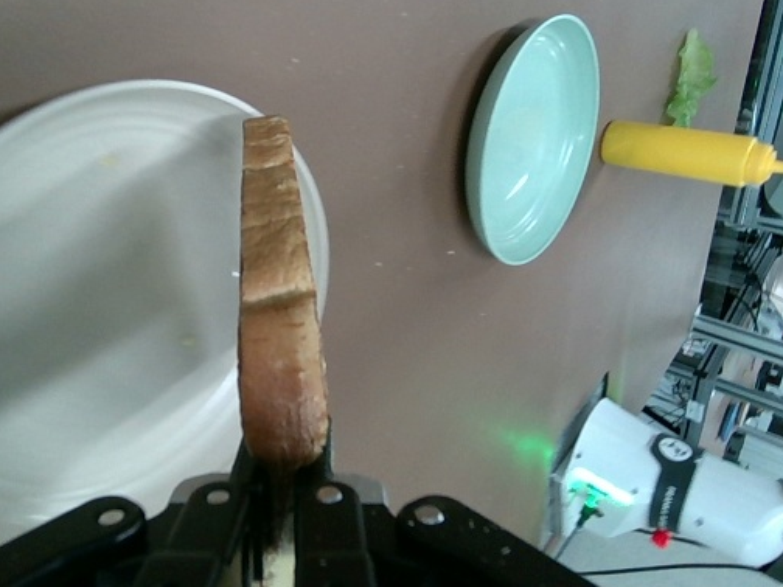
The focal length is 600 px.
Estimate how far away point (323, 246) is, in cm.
32.1
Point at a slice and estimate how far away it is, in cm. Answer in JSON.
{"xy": [281, 308], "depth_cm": 13.7}
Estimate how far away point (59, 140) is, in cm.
22.0
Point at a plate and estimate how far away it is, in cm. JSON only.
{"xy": [24, 308], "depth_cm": 23.2}
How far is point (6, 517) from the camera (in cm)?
23.7
